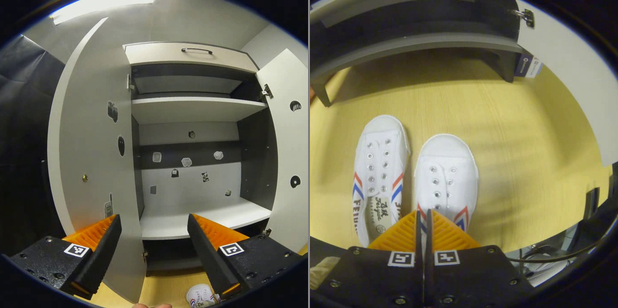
[request] Let me know whether point (356, 208) is farther from the camera than 30 cm.
[reply] No.
[request] So how far away from us is the pale wooden floor seen at (528, 169) in this picture?
[reply] 24.7 cm.
[request] What is the depth value of point (442, 134)?
[reply] 20.7 cm.
[request] What distance is point (478, 231) from the camera at?
[reply] 20.0 cm.
